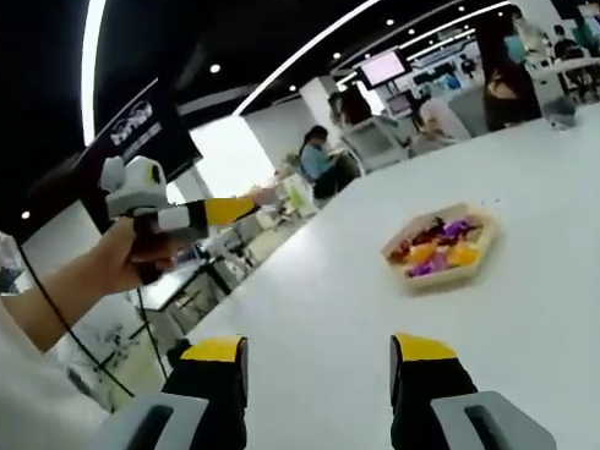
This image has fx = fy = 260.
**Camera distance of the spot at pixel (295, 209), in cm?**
439.4 cm.

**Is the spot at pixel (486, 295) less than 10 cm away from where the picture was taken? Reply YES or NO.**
NO.

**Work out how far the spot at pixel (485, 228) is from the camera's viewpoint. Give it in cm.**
35.3 cm.

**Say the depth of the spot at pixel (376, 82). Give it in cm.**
248.8 cm.

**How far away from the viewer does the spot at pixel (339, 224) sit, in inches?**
32.3 in.

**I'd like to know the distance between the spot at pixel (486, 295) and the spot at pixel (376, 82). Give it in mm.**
2858 mm.

